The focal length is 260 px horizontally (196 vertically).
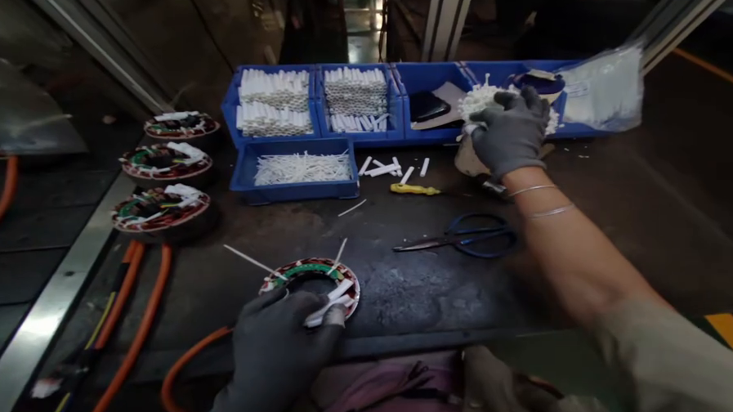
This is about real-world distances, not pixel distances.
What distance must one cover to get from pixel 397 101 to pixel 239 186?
0.340 metres

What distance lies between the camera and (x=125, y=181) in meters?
0.525

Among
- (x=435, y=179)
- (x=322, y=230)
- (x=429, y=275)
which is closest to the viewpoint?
(x=429, y=275)

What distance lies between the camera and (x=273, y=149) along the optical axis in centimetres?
49.3

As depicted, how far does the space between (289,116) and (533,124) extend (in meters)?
0.417

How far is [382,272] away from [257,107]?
444 mm

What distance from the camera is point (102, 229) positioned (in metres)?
0.463

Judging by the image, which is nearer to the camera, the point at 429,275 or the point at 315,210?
the point at 429,275

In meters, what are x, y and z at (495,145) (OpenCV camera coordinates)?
(0.163, -0.102, 0.313)

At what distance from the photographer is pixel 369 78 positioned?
0.551 meters

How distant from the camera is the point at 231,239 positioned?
16.97 inches

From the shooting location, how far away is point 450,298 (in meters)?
0.343

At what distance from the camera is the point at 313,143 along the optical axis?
1.616 ft

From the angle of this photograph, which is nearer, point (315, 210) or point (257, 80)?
point (315, 210)

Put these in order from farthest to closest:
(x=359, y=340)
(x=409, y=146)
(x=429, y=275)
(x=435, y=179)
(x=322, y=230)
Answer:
(x=409, y=146)
(x=435, y=179)
(x=322, y=230)
(x=429, y=275)
(x=359, y=340)

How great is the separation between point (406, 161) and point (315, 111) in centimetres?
20.3

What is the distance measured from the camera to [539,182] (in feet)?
0.970

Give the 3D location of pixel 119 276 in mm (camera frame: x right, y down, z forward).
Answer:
(-347, 134, 391)

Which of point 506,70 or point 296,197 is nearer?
point 296,197

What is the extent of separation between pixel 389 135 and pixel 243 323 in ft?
1.456

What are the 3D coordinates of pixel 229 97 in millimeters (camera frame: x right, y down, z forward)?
(-244, -258, 500)

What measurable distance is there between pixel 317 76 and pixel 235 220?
39.7cm

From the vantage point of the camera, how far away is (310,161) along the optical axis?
1.617ft
